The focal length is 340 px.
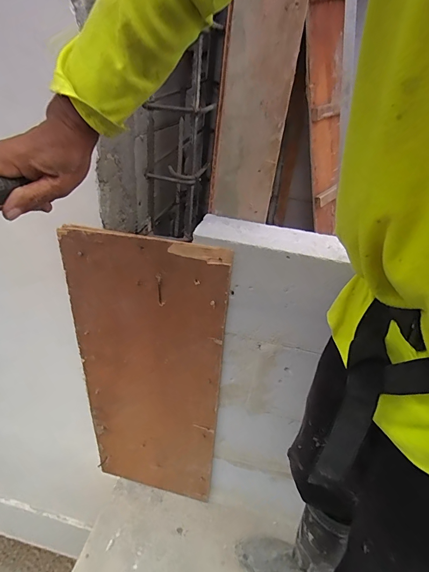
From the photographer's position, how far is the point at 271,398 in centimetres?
74.7

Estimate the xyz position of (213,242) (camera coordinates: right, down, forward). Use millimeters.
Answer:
(-1, -73, 575)

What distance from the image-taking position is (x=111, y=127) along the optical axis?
13.80 inches

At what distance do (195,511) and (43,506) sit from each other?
74.2 centimetres

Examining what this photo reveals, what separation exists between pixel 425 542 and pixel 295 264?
38.3 cm

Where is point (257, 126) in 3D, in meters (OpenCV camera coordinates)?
(0.070, -0.260, 0.558)

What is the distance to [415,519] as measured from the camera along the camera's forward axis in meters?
0.387

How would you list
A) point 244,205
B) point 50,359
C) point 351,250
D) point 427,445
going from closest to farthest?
point 351,250 < point 427,445 < point 244,205 < point 50,359

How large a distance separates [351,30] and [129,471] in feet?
5.386

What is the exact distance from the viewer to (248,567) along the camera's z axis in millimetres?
874

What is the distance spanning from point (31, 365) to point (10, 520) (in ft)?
4.002

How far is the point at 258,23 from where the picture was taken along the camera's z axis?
484mm

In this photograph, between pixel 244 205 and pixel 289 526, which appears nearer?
pixel 244 205

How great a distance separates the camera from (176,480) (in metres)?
0.995

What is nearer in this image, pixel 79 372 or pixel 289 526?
pixel 79 372

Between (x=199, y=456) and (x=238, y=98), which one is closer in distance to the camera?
(x=238, y=98)

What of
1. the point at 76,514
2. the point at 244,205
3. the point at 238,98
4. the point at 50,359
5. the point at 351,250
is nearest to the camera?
the point at 351,250

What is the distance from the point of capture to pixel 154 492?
102.2 cm

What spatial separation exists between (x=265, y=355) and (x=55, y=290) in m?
0.449

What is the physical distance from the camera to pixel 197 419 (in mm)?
827

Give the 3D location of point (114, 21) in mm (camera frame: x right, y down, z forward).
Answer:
(-88, -233, 302)

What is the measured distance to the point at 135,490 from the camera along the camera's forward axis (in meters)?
1.024

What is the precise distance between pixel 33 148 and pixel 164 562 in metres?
1.025
